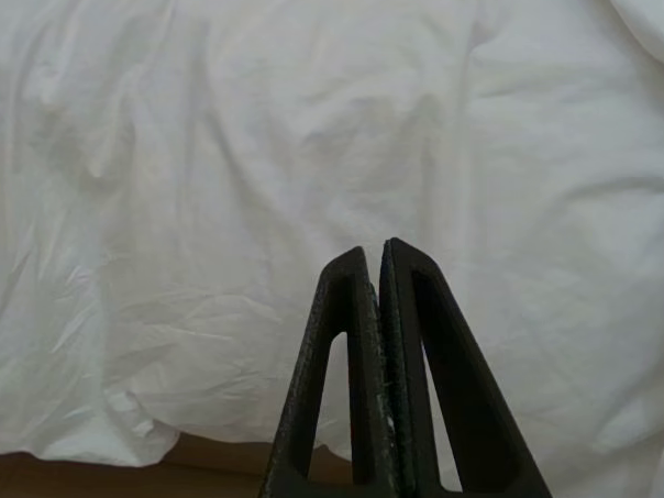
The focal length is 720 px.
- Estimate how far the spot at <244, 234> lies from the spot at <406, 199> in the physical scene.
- 11.6 centimetres
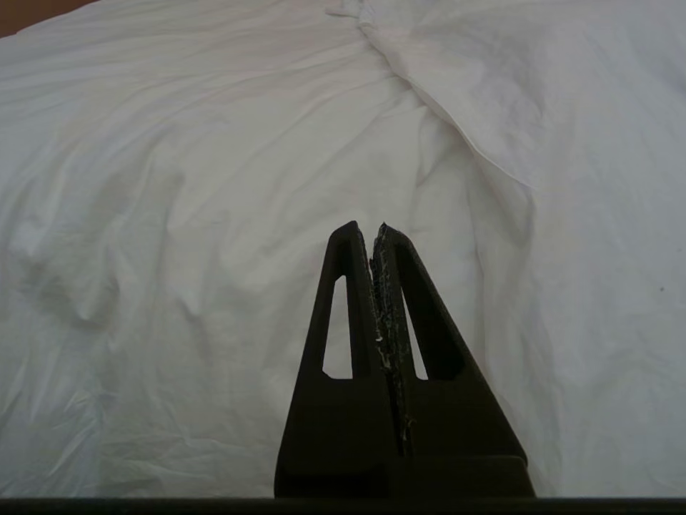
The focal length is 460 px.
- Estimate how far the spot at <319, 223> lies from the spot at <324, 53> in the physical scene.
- 33.6 centimetres
